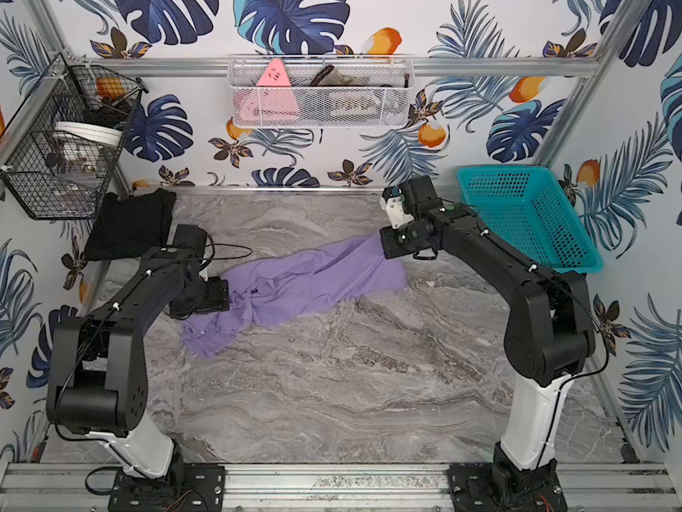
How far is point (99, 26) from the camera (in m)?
0.898
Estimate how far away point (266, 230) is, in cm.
115.0
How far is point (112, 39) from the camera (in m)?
0.923
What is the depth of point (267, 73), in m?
0.903
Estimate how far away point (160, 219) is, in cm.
113.2
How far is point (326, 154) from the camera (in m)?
1.190
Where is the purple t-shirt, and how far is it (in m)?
(262, 291), 1.020 m
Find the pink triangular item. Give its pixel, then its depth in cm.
(273, 100), 88.3 cm
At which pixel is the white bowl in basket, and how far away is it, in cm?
(93, 133), 81.4 cm
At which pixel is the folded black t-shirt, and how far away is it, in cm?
(142, 217), 113.8 cm
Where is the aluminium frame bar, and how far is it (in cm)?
(341, 64), 94.2 cm
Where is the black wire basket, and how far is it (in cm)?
(56, 163), 94.8 cm
